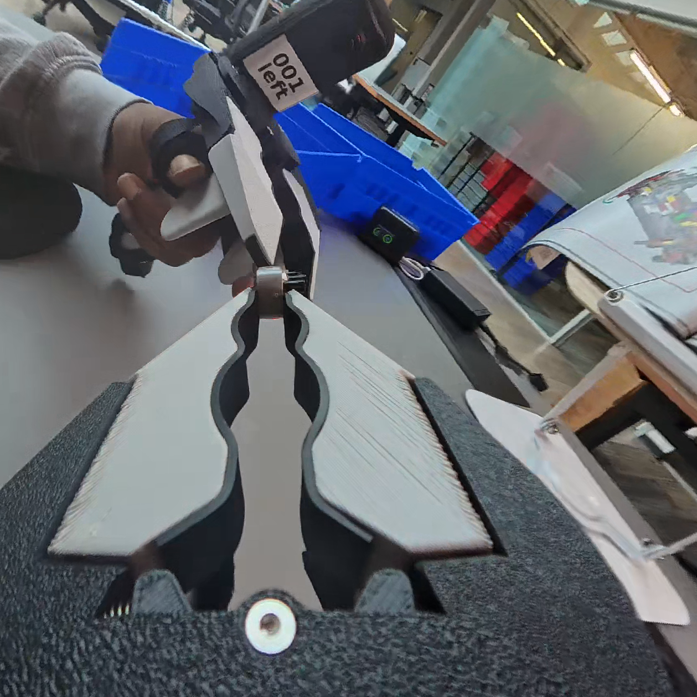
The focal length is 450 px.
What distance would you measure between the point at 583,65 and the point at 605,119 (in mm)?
843

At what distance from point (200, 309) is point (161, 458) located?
0.273 m

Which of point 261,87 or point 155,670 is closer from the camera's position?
point 155,670

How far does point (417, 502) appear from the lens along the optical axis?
0.243 feet

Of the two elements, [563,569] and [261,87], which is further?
[261,87]

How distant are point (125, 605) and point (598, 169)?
522.5 centimetres

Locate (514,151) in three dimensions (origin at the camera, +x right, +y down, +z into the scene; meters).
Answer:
(1.711, -2.139, 5.172)

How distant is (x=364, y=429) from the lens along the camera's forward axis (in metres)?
0.086

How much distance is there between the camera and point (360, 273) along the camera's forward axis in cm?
59.1

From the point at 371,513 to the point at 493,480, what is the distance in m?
0.022

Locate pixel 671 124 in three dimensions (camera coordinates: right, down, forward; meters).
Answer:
(2.559, -1.842, 4.131)

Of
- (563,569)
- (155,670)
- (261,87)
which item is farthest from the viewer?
(261,87)

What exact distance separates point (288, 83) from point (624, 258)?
1.134 ft

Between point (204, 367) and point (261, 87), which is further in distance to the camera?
point (261, 87)

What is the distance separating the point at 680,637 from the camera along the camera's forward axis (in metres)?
0.424

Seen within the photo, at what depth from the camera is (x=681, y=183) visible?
0.469m

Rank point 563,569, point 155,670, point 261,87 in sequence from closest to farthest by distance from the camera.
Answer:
1. point 155,670
2. point 563,569
3. point 261,87

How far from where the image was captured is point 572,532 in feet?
0.241

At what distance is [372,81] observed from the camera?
4.297 metres

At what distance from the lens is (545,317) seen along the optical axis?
15.789 ft

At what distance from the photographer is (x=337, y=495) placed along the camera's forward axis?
0.073 meters

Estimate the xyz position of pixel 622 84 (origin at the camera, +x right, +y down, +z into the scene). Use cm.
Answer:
(247.0, -247.2, 462.4)

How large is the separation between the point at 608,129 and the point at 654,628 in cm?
506.4
